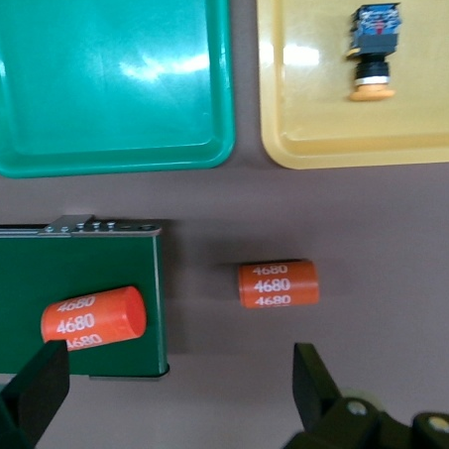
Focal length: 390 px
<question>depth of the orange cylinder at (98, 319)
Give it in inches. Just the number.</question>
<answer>13.3</answer>
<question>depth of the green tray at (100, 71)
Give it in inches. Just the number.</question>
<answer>14.9</answer>
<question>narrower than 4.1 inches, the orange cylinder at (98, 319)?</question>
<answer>Yes.</answer>
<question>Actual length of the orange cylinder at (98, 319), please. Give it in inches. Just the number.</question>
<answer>3.7</answer>
